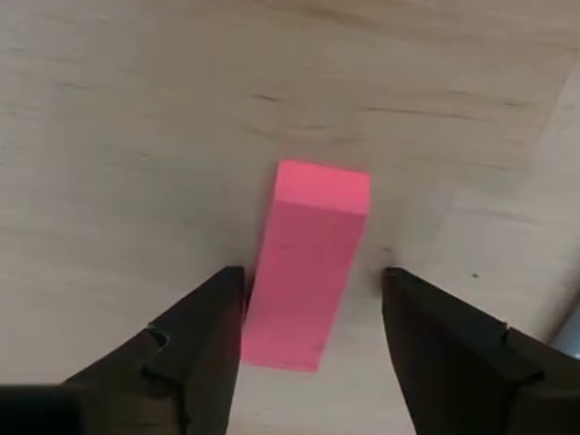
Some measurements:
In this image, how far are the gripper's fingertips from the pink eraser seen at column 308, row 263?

about 15mm

